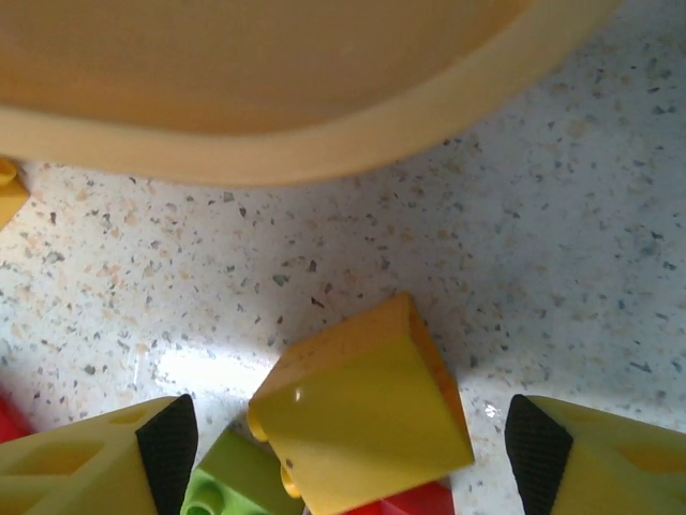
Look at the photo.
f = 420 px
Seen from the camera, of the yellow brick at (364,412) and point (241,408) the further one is point (241,408).
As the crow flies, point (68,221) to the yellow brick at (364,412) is 10.3 cm.
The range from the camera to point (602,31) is 9.5 cm.
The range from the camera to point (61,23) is 10.8 cm.
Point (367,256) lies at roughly 11.2 cm from the camera.
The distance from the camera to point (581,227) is 10.3 cm.
